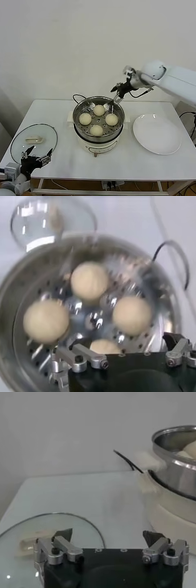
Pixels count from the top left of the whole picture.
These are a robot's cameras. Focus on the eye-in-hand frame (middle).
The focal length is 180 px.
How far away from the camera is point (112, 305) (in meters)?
0.359

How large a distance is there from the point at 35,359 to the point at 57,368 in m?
0.148

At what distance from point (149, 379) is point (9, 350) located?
24.2 centimetres

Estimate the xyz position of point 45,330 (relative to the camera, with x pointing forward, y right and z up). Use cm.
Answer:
(30.1, -8.5, -6.1)

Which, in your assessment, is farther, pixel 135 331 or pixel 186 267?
pixel 186 267

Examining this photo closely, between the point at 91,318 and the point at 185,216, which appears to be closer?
the point at 91,318

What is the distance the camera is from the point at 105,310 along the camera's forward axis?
356 millimetres

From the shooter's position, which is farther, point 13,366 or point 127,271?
point 127,271

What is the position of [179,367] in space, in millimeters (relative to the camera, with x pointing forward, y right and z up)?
(138, 68, -62)

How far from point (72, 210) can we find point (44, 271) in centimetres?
38.0

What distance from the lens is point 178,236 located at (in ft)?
2.086

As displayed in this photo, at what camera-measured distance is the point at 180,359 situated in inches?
5.57

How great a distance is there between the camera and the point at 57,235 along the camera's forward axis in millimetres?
606

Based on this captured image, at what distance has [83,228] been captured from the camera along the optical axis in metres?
0.627

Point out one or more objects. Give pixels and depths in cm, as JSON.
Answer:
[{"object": "baozi", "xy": [88, 281], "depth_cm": 33.6}]

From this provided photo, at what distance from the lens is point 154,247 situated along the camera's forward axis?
0.628 metres

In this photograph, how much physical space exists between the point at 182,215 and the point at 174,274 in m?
0.288

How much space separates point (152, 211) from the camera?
70.4 centimetres
